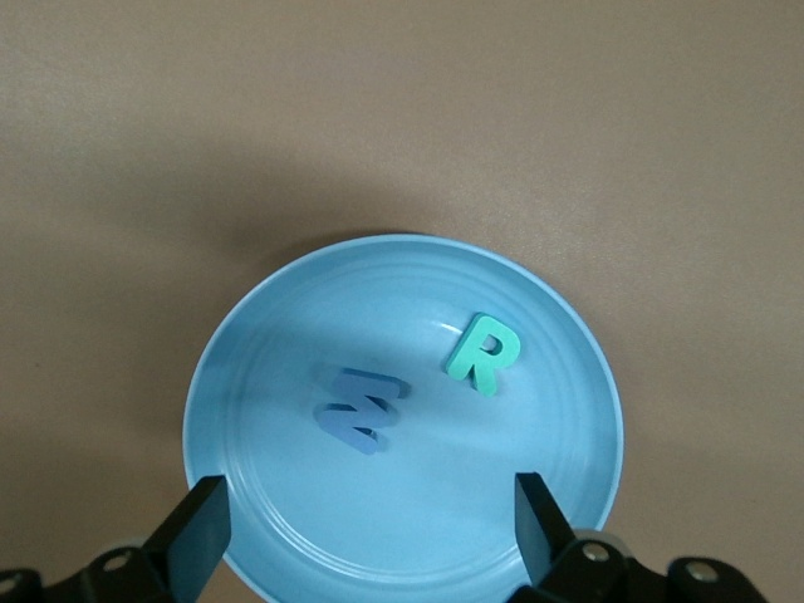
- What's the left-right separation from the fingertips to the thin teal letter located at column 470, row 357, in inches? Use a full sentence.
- The side-to-side move that centers the gripper on the thin teal letter located at column 470, row 357 is 1.6 in to the right.
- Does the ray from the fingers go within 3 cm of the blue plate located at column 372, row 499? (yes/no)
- no
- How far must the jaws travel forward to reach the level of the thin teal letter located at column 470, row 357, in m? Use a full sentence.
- In the gripper's forward direction, the gap from the tips to the thin teal letter located at column 470, row 357 measures 0.061 m.
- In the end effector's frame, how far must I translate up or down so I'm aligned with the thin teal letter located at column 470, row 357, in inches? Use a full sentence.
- In the end effector's frame, the vertical correction needed to align with the thin teal letter located at column 470, row 357 is 1.1 in up.
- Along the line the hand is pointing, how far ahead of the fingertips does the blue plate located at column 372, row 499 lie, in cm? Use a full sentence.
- Projected onto the approach axis, the distance from the fingertips to the blue plate located at column 372, row 499 comes to 7.3 cm.
